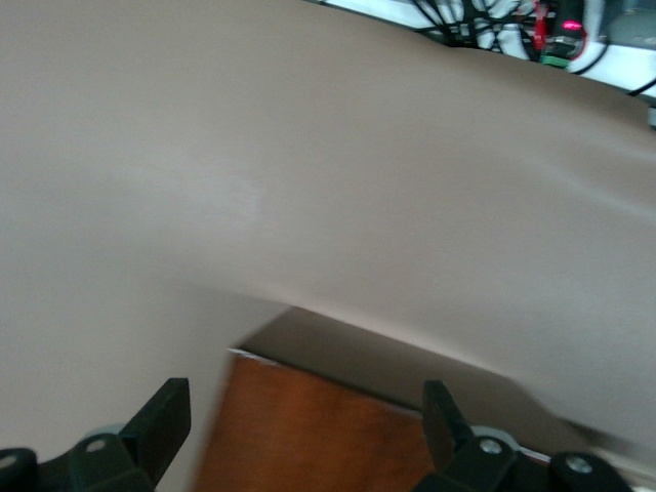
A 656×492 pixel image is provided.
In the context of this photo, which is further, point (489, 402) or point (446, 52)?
point (446, 52)

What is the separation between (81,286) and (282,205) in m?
0.278

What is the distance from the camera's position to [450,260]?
455 mm

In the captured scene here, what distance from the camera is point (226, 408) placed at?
10.21 inches

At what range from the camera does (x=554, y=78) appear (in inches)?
17.63

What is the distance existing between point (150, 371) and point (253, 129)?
0.324m

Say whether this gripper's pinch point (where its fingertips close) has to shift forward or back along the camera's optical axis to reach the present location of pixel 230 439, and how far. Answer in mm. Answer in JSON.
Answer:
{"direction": "forward", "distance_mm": 94}

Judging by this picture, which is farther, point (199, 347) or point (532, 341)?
point (199, 347)

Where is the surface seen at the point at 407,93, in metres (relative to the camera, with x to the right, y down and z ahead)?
(0.089, -0.184, 0.465)

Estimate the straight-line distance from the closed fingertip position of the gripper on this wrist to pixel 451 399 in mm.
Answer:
60

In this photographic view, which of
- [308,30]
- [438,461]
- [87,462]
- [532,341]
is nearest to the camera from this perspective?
[87,462]

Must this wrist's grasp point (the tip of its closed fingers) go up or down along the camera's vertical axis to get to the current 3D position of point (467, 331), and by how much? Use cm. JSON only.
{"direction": "down", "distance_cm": 3.0}

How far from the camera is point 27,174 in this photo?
51.0cm

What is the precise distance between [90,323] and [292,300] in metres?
0.261

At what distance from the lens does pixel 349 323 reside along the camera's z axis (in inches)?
18.28

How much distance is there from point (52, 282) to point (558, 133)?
25.20 inches

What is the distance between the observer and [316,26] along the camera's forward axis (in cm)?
47.8

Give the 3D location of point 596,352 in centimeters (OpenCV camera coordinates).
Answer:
(29.3, 11.3, 43.6)

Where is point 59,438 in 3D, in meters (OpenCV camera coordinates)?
(-0.344, 0.238, 0.499)

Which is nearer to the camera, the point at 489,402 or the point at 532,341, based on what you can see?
the point at 489,402

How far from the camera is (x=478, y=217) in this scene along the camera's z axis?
0.453 meters

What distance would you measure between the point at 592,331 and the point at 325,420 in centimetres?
34.8

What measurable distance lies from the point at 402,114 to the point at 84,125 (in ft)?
1.315

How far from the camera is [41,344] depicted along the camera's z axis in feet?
1.654

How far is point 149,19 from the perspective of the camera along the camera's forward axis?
499mm

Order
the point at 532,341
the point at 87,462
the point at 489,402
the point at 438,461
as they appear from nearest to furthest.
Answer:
the point at 87,462 → the point at 438,461 → the point at 489,402 → the point at 532,341

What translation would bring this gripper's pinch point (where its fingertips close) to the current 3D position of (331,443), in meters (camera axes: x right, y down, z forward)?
(0.011, 0.060, 0.087)
